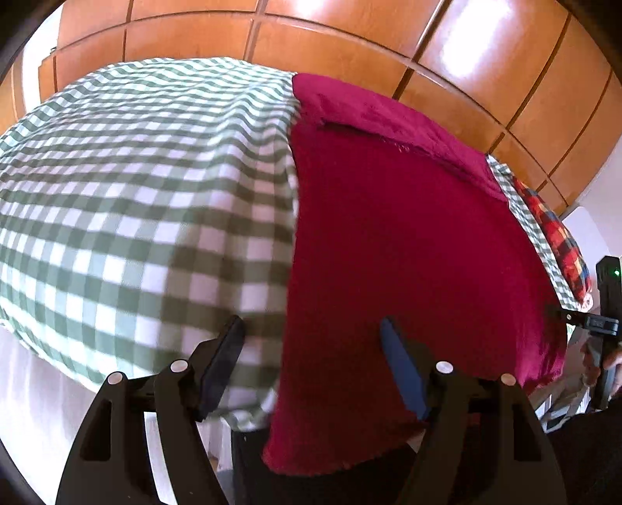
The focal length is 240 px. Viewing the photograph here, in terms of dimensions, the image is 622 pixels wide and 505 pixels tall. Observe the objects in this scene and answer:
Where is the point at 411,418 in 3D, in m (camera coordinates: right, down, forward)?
(0.053, 0.083, 0.097)

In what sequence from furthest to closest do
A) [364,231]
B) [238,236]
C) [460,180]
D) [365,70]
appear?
[365,70]
[460,180]
[364,231]
[238,236]

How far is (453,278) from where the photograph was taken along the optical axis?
0.536 ft

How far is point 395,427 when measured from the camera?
0.307 ft

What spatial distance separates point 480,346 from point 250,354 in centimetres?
15.7

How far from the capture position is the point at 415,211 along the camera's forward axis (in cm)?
19.6

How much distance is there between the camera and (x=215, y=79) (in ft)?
0.989

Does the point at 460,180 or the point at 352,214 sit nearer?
the point at 352,214

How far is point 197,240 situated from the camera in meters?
0.113

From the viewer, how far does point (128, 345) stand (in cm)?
7.8

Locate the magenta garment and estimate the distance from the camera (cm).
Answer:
[408,233], 17.6 cm

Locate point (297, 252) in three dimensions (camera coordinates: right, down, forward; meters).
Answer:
(-0.007, -0.004, 0.133)

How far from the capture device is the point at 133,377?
0.074 metres

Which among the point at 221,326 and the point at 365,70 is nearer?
the point at 221,326

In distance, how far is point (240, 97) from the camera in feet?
0.846

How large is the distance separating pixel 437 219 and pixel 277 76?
400 millimetres

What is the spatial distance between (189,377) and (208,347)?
17 mm

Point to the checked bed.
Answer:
[136,175]
